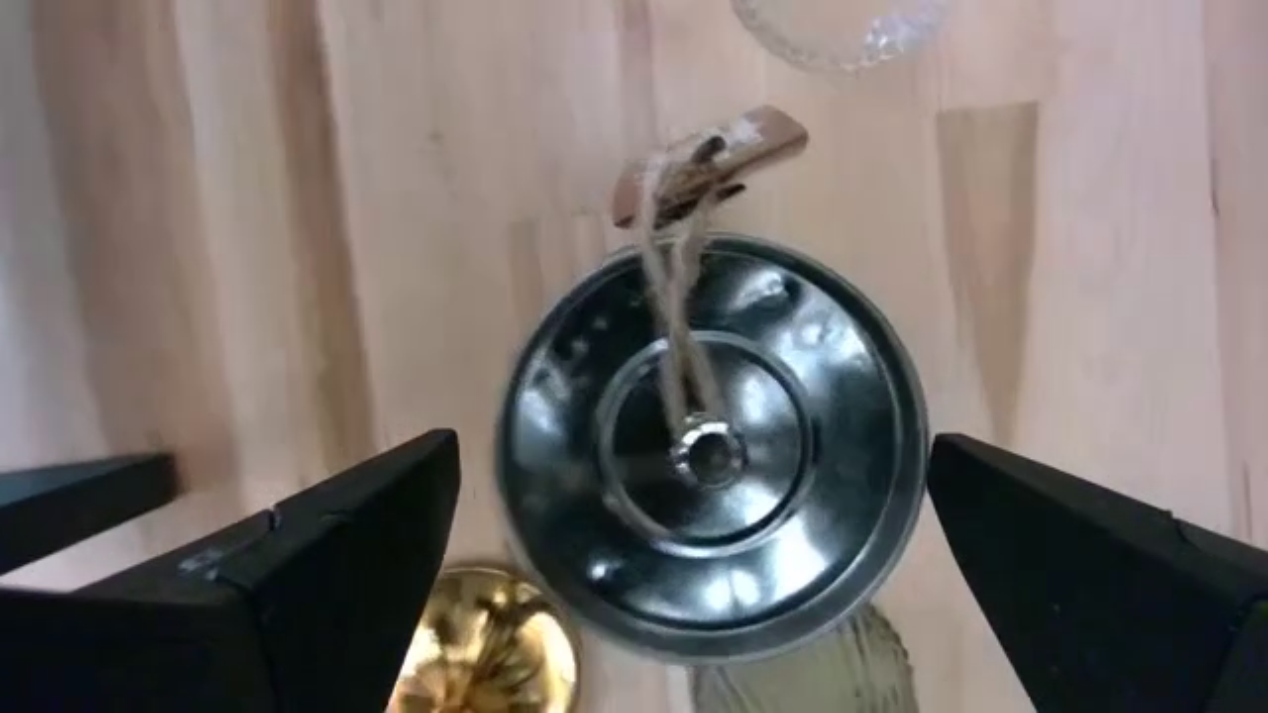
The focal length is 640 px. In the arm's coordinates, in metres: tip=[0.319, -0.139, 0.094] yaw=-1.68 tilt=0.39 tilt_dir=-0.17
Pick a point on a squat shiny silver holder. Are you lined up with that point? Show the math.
Squat shiny silver holder: at (714, 446)
Spot straight below the gripper: (698, 474)
Gap right in the picture: about 0.002 m
Gap up in the picture: about 0.005 m
Picture right, in the arm's axes = (cos(yaw), sin(yaw)) = (cos(-1.68), sin(-1.68)) = (-0.109, -0.994)
Picture up, in the arm's axes = (-sin(yaw), cos(yaw)) = (0.994, -0.109)
Move = gap right * picture right + gap up * picture up = 0.002 * (-0.109, -0.994) + 0.005 * (0.994, -0.109) = (0.005, -0.003) m
Goal = tip + move = (0.319, -0.139) + (0.005, -0.003) = (0.324, -0.142) m
Length of the move = sqrt(0.005^2 + (-0.003)^2) = 0.006 m
Lined up (within 0.02 m)? 0.006 < 0.02, so yes
